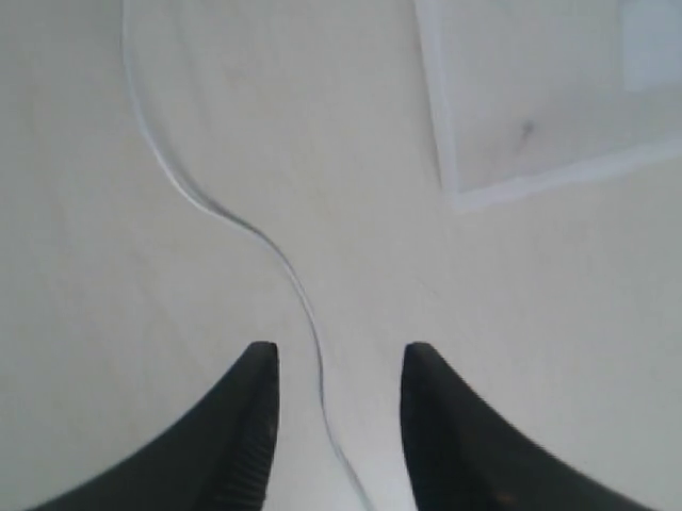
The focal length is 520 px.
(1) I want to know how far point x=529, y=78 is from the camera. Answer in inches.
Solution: 7.9
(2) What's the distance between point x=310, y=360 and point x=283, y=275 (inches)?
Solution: 1.6
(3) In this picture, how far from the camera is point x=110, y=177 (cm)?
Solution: 18.4
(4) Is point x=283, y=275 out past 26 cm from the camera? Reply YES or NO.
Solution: NO
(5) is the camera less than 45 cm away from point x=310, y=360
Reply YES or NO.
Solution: YES
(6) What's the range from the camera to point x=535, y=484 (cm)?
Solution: 6.7
